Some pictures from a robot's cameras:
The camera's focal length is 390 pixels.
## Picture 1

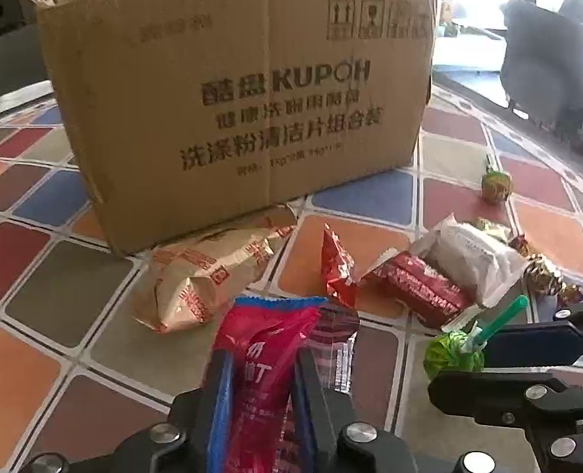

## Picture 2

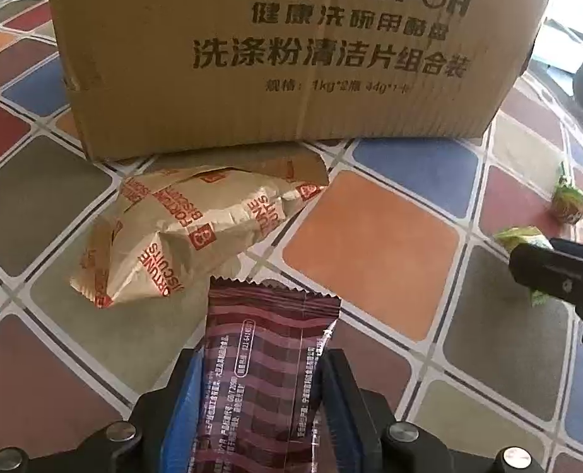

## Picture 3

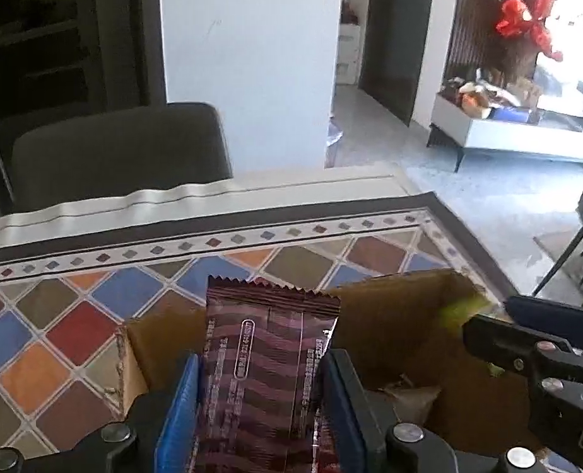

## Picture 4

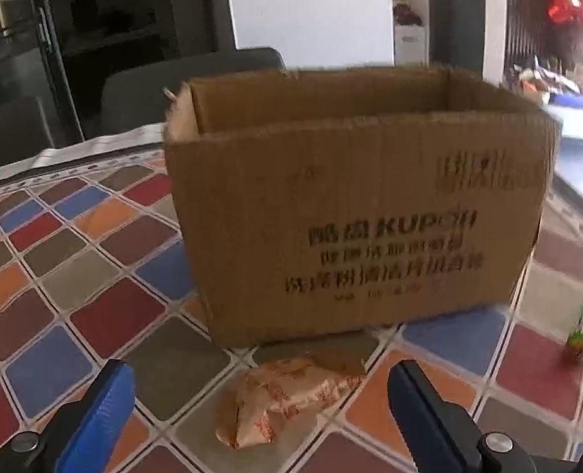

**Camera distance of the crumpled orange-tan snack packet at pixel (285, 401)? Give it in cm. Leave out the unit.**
17.6

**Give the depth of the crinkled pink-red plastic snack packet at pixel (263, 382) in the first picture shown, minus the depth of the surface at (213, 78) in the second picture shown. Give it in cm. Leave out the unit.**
-3.2

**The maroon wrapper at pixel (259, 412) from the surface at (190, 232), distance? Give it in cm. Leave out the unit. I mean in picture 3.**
41.4

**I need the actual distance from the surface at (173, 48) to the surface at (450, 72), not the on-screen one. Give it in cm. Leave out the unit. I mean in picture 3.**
185.1

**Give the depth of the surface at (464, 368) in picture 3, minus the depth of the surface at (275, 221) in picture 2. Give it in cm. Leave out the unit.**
14.3

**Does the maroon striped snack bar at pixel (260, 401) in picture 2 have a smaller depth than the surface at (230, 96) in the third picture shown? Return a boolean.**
True

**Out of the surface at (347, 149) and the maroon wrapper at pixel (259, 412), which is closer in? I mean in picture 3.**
maroon wrapper at pixel (259, 412)

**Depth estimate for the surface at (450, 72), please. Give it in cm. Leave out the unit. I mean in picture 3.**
220.8

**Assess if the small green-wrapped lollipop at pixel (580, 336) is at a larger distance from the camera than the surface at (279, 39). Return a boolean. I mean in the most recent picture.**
False

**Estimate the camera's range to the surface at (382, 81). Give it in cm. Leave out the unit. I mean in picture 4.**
29.4

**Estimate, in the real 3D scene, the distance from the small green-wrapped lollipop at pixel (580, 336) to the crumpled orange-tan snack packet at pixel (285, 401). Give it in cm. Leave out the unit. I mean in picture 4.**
21.0

